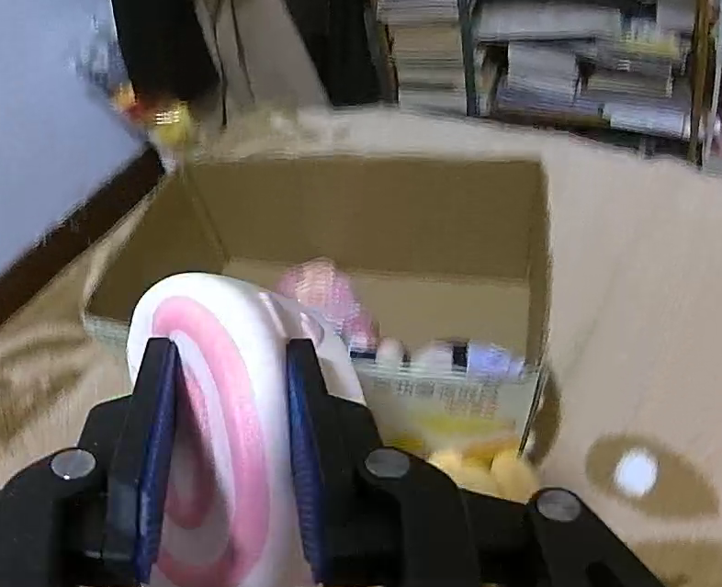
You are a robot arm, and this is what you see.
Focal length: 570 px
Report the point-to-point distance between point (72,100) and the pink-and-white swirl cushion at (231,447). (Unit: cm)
130.1
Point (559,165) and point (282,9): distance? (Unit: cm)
79.9
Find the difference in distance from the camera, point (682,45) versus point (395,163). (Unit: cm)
56.9
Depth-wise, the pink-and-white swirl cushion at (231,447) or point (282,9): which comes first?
pink-and-white swirl cushion at (231,447)
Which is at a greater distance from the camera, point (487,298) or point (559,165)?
point (559,165)
